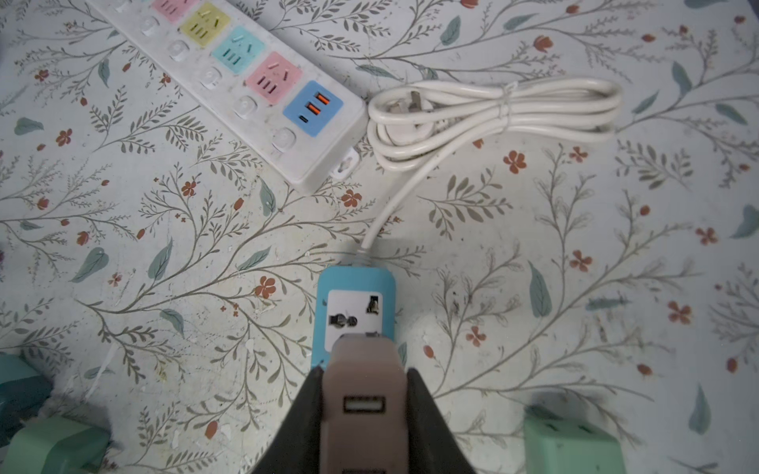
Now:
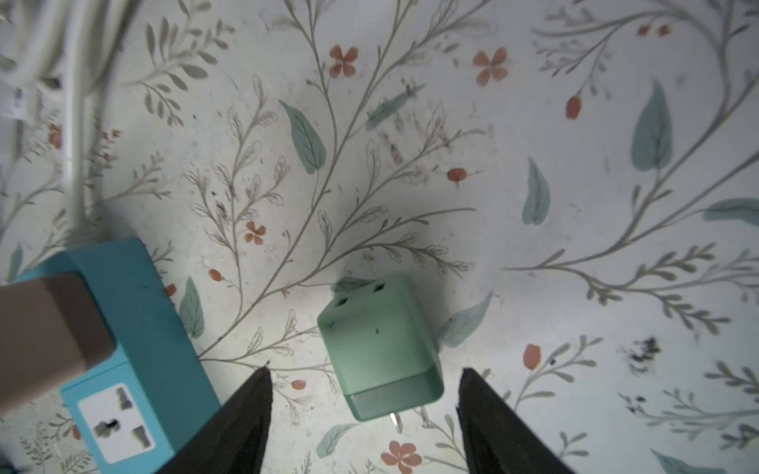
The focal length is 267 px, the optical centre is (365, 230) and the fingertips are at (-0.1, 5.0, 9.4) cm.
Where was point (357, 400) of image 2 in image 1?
out of view
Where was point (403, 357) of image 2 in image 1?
out of view
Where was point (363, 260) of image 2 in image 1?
[558, 398]
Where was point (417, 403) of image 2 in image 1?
out of view
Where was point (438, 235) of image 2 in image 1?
[621, 406]
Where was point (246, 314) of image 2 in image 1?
[442, 395]
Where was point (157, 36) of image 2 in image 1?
[457, 183]
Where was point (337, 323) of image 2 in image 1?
[565, 446]
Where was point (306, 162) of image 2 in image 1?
[534, 307]
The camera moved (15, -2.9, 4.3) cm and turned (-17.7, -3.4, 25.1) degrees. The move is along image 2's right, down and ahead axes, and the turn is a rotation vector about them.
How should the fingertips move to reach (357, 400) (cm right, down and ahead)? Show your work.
Match in image 1: out of view, so can't triangulate
Estimated depth ≈ 11.0 cm
Right of the camera ≈ -0.3 cm
Down from the camera ≈ 6.6 cm
From the fingertips = (right, down, depth) − fingertips = (-0.3, 6.6, 11.0) − (-0.1, 5.0, 9.4) = (-0.2, 1.6, 1.6) cm
Between the fingers? no
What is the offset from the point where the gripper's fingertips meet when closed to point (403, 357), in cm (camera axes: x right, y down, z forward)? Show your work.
Match in image 1: out of view, so can't triangulate
Estimated depth ≈ 10.4 cm
Right of the camera ≈ 1.5 cm
Down from the camera ≈ 4.6 cm
From the fingertips = (right, down, depth) − fingertips = (1.5, 4.6, 10.4) − (-0.1, 5.0, 9.4) = (1.6, -0.4, 1.0) cm
Between the fingers? maybe
